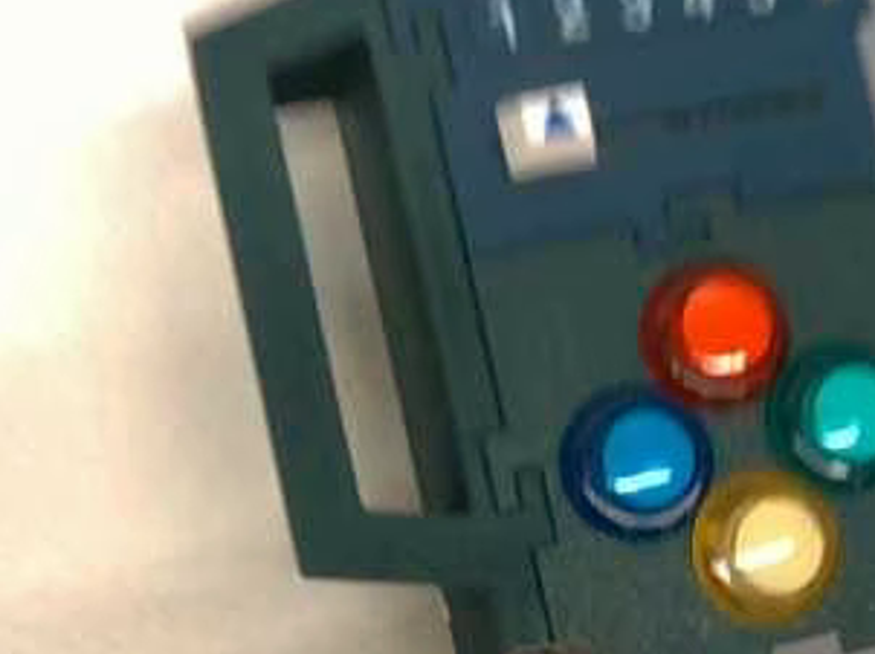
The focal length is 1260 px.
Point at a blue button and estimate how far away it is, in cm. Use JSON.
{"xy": [638, 461], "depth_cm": 26.1}
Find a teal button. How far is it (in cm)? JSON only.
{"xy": [841, 415], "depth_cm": 26.9}
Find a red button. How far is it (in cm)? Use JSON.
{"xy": [717, 325], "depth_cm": 26.6}
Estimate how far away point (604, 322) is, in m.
0.272
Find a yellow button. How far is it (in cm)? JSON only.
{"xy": [763, 545], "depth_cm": 26.5}
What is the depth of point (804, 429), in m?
0.269
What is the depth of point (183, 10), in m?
0.350
